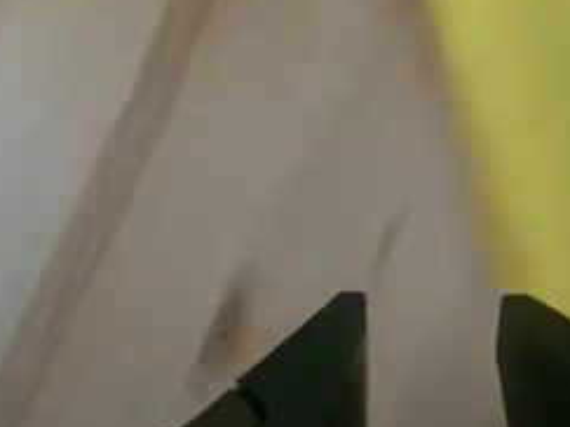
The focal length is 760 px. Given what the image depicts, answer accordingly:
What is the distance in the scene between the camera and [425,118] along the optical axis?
174mm

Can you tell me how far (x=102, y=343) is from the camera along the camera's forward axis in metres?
0.174

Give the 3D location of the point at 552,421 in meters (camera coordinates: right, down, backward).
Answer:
(0.029, 0.023, -0.080)

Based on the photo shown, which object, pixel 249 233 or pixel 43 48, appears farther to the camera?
pixel 43 48

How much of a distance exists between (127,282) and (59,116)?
0.163 ft

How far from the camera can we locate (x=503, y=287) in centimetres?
15.7

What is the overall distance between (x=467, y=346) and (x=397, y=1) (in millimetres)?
87

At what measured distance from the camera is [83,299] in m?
0.179

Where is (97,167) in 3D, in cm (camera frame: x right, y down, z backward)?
(-4.5, -1.1, -19.0)

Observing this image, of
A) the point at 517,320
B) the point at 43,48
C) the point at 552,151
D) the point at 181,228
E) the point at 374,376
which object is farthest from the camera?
the point at 43,48

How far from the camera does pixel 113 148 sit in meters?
0.191

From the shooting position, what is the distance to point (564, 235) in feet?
0.431

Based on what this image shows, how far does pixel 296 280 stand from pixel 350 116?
4.1cm

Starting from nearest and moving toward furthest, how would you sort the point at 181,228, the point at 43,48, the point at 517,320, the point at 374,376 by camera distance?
1. the point at 517,320
2. the point at 374,376
3. the point at 181,228
4. the point at 43,48

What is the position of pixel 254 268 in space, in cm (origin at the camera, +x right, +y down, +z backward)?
(-0.6, 1.2, -17.2)

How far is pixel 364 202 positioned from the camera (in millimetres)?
171

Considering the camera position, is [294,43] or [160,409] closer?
[160,409]

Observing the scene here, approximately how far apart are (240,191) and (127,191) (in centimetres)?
2.8

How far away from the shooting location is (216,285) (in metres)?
0.173

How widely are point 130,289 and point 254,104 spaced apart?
2.06 inches

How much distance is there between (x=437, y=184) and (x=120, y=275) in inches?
2.95

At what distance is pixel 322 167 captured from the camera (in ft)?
0.578

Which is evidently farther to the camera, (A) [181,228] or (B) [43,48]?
(B) [43,48]
